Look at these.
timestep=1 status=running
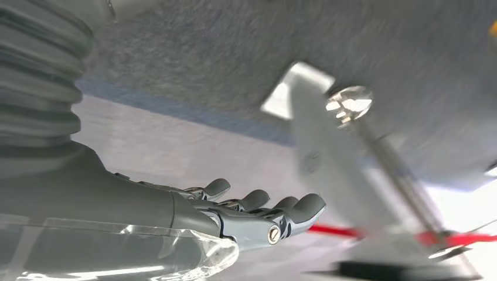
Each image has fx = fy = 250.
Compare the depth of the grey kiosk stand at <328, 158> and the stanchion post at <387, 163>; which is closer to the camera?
the grey kiosk stand

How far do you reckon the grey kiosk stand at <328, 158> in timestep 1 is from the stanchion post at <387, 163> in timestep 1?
0.45 m

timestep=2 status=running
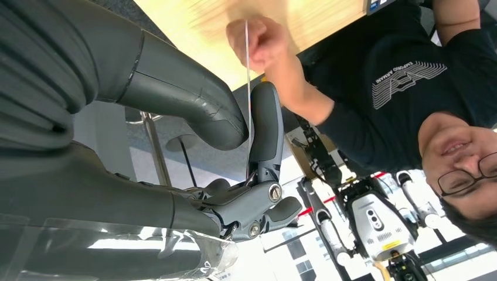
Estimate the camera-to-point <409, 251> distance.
1.52 m

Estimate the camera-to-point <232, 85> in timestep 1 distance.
1.36 m

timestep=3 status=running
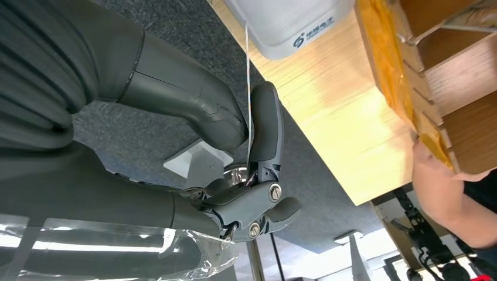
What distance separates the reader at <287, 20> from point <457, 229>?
0.67 m

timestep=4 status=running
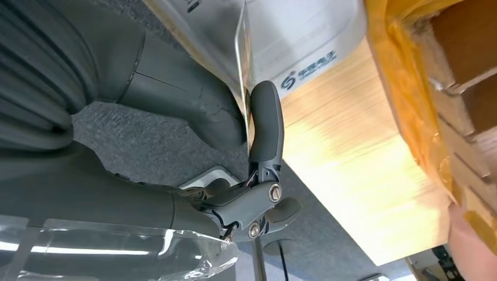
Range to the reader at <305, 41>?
0.14 m

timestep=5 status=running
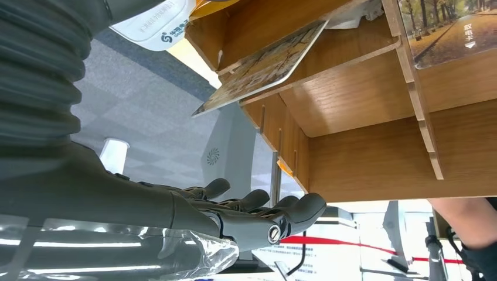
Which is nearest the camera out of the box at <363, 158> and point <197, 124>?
the box at <363, 158>

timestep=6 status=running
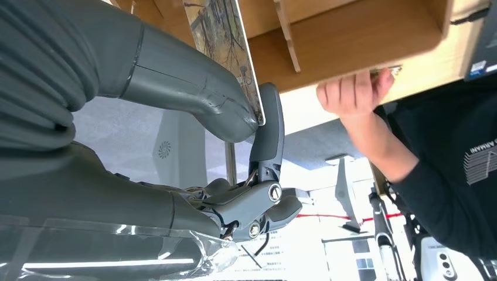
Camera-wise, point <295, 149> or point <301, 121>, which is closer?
point <301, 121>

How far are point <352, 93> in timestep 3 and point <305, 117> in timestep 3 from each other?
0.06 m

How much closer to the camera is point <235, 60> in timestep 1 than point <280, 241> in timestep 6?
3.17 m

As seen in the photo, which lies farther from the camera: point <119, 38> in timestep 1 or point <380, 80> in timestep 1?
point <380, 80> in timestep 1

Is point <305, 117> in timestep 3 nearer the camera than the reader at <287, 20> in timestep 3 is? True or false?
false

